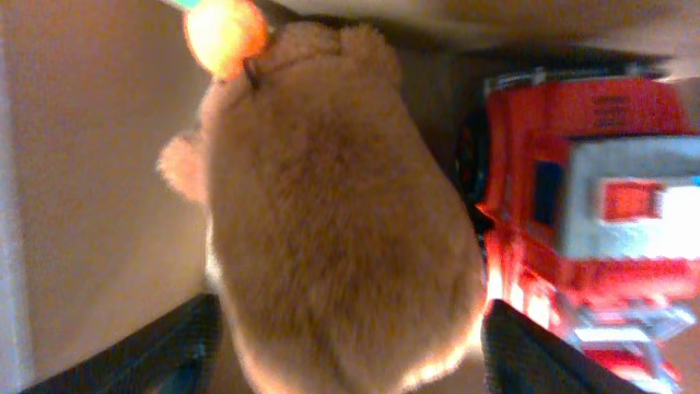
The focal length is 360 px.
viewer distance to the point at (440, 76) ... 143 millimetres.
the point at (359, 277) depth value ... 93 millimetres.
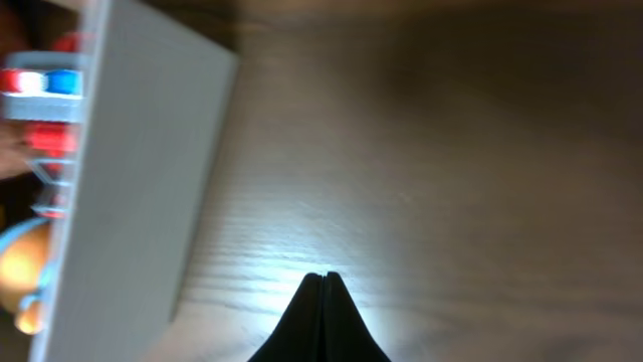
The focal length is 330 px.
viewer distance to the point at (509, 207) ... 183 millimetres.
the point at (467, 230) depth value ... 188 millimetres.
